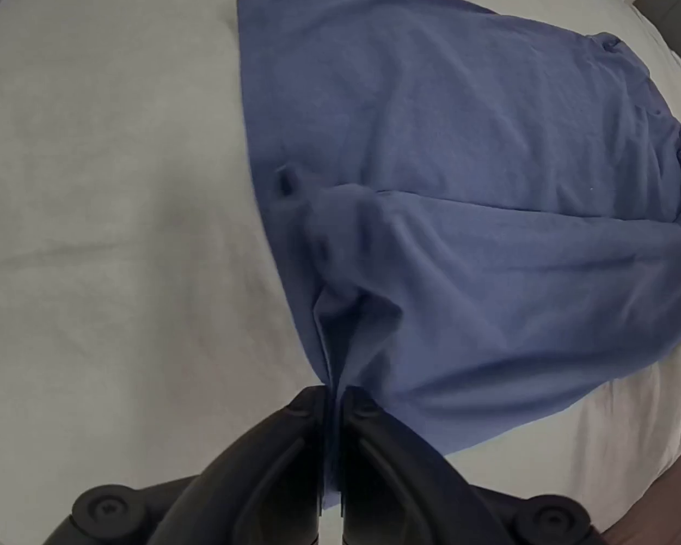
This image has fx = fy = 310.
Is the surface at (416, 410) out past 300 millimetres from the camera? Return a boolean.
false
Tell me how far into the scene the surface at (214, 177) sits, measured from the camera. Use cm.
16.5 centimetres
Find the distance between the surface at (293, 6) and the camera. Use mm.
186 millimetres
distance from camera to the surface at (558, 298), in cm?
17.6 centimetres
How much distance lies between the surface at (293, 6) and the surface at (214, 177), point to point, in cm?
16.5 centimetres
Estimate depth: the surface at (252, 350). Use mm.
150 millimetres
